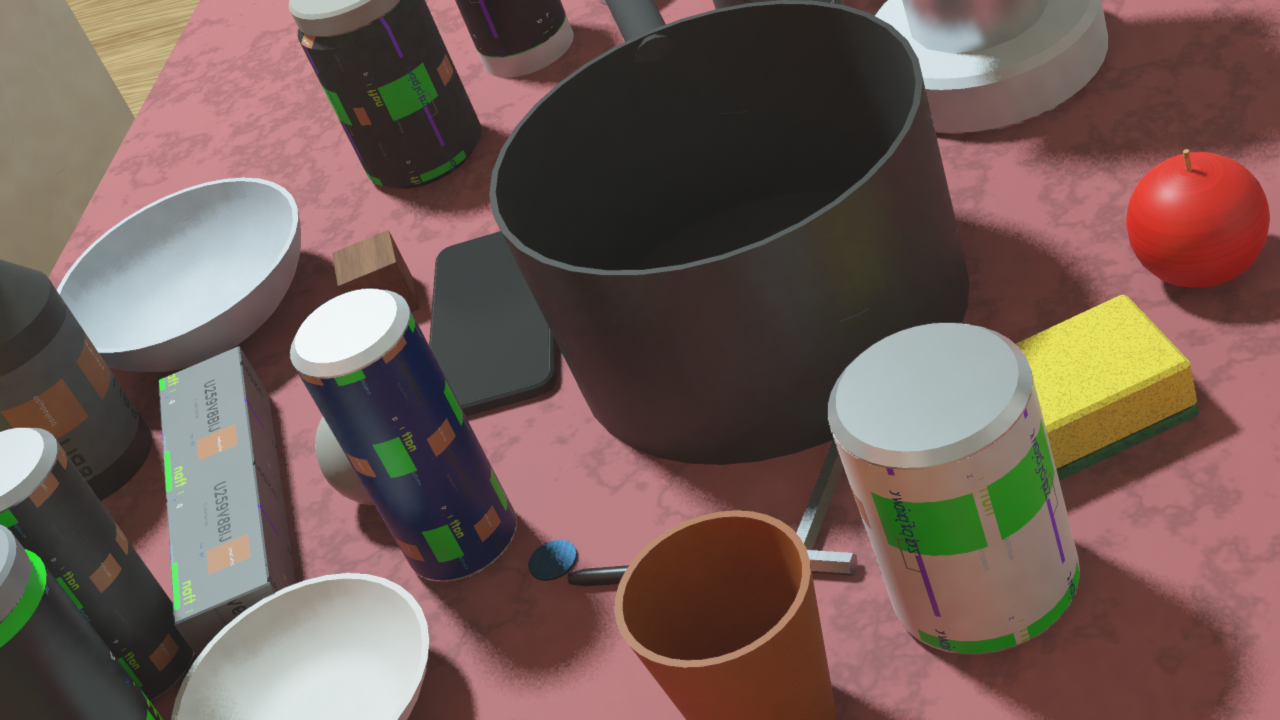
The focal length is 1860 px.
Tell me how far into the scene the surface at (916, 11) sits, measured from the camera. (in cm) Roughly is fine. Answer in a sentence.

That's 95 cm.

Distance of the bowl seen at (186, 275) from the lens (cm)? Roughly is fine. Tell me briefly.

Estimated at 108 cm.

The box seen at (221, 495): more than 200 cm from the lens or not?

No.

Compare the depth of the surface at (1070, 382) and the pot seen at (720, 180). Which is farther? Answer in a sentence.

My answer is the pot seen at (720, 180).

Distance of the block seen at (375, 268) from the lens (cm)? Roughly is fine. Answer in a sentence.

That's 98 cm.

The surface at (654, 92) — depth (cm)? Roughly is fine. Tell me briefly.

92 cm, roughly.

